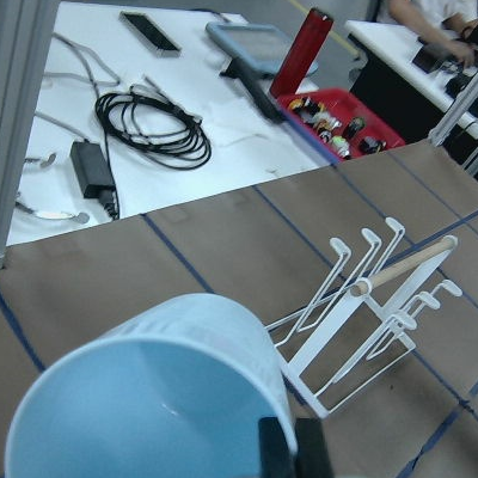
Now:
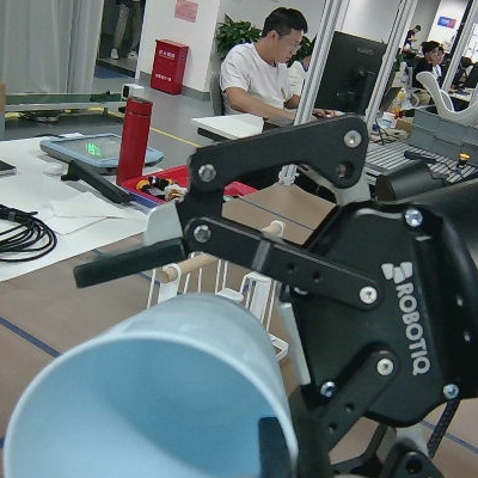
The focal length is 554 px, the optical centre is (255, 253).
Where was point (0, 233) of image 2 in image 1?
[166, 134]
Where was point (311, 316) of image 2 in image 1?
moved
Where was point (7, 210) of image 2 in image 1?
[172, 106]
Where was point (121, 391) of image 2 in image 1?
out of view
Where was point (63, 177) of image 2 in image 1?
[222, 72]
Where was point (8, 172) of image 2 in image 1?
[174, 54]
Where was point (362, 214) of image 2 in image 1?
moved
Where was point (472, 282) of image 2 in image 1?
out of view
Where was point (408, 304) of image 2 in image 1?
out of view
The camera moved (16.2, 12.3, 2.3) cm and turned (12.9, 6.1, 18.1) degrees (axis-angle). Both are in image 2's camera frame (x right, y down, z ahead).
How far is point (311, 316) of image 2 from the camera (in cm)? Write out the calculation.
In image 1: it moved, so can't triangulate
Depth ≈ 18.4 cm
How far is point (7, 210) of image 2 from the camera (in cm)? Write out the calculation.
In image 1: (172, 106)
Lens distortion: small
With the camera's turn undone = (172, 106) rotated by (-12.9, -6.1, -18.1) degrees = (92, 272)
Shift in x = 92 - 7 = 85 px
Pixels from centre = 92 - 255 = -163 px
Depth = (focal length × move right - pixels from centre × move ahead) / shift = (554 × 16.2 - (-163) × 2.3) / 85 = (8974.8 - (-374.9)) / 85 = 9349.7 / 85 = 110.0 cm
